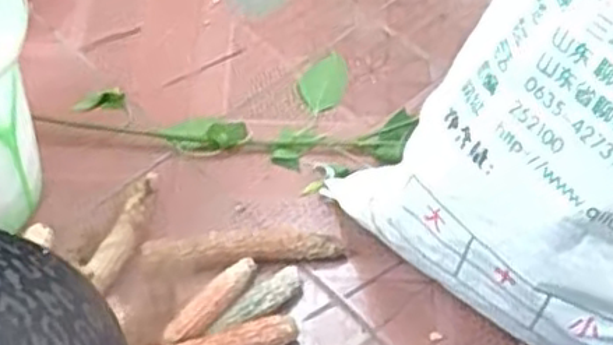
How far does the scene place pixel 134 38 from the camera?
1.014m

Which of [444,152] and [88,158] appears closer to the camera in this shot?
[444,152]

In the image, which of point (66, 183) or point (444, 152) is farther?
point (66, 183)

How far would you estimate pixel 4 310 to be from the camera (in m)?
0.300

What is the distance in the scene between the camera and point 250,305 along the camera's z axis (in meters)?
0.790

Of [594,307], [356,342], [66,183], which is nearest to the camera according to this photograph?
[594,307]

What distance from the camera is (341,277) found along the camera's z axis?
83.7 cm

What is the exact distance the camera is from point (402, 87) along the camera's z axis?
3.217 ft

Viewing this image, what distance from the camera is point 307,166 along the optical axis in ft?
2.988

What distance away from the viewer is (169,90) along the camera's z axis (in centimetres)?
97.1

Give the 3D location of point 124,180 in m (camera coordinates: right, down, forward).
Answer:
(-0.189, 0.009, 0.894)

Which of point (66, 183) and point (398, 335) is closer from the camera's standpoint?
point (398, 335)

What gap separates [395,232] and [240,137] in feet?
0.784

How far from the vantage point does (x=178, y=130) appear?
3.065ft

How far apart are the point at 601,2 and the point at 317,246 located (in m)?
0.379

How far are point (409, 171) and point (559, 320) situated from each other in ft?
0.563

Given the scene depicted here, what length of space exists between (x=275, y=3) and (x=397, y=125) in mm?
237

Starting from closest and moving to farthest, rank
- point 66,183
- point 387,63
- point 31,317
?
point 31,317 → point 66,183 → point 387,63

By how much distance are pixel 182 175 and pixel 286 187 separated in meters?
0.111

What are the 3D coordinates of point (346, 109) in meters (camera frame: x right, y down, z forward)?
(0.045, -0.070, 0.960)

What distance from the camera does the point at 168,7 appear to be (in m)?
1.040

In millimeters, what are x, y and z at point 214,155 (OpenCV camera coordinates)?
(-99, -18, 919)

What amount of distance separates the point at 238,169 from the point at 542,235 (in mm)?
375
